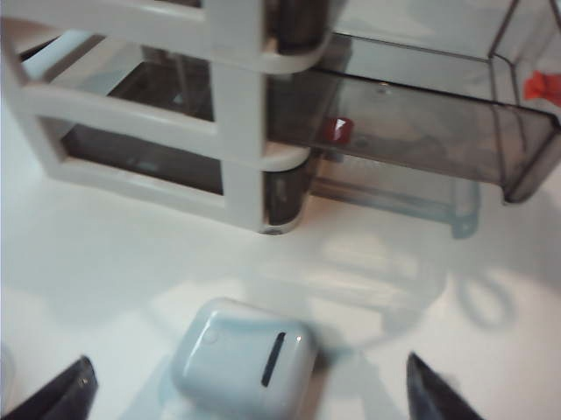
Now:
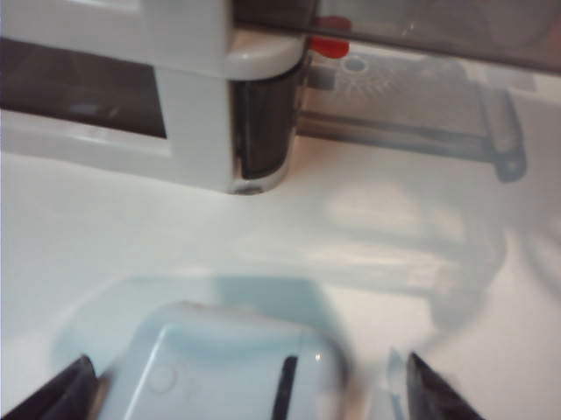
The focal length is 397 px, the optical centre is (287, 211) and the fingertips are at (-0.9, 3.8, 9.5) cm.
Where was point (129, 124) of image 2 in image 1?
[200, 185]
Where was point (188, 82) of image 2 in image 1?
[239, 169]
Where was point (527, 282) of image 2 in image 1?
[455, 309]
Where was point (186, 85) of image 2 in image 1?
[238, 170]
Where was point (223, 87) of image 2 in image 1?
[259, 174]
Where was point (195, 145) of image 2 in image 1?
[240, 203]
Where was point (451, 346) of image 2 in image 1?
[390, 345]
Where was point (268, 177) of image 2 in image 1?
[286, 224]
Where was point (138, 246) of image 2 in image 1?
[199, 262]
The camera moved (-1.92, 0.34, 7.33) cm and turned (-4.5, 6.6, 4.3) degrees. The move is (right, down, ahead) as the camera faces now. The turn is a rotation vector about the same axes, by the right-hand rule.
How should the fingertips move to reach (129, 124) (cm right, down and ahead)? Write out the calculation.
Same point in image 1: (200, 185)
Lens distortion: small
Corrected for the turn = (200, 185) rotated by (4.5, -6.6, -4.3) degrees = (147, 161)
Disparity in y = 161 - 124 = 37 px
Pixels from centre = 161 - 211 = -50 px
Depth = (focal length * move down - pixels from centre * move ahead) / disparity = (397 * 0.34 - (-50) * 7.33) / 37 = (134.98 - (-366.5)) / 37 = 501.48 / 37 = 13.6 cm
Right of the camera = (x - centre x) * depth / focal length = (129 - 287) * 13.6 / 397 = -5.4 cm
Down from the camera = (y - centre y) * depth / focal length = (124 - 211) * 13.6 / 397 = -3.0 cm
Offset = (right, down, depth) - fingertips = (-5.4, -3.0, 13.6) - (-0.9, 3.8, 9.5) = (-4.5, -6.8, 4.1) cm
Between the fingers? no
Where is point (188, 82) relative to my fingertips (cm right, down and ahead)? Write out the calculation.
Same point in image 1: (239, 169)
Lens distortion: small
Corrected for the turn = (239, 169) rotated by (4.5, -6.6, -4.3) degrees = (187, 141)
Disparity in y = 141 - 82 = 59 px
Pixels from centre = 141 - 211 = -70 px
Depth = (focal length * move down - pixels from centre * move ahead) / disparity = (397 * 0.34 - (-70) * 7.33) / 59 = (134.98 - (-513.1)) / 59 = 648.08 / 59 = 11.0 cm
Right of the camera = (x - centre x) * depth / focal length = (188 - 287) * 11.0 / 397 = -2.7 cm
Down from the camera = (y - centre y) * depth / focal length = (82 - 211) * 11.0 / 397 = -3.6 cm
Offset = (right, down, depth) - fingertips = (-2.7, -3.6, 11.0) - (-0.9, 3.8, 9.5) = (-1.8, -7.4, 1.5) cm
Between the fingers? no
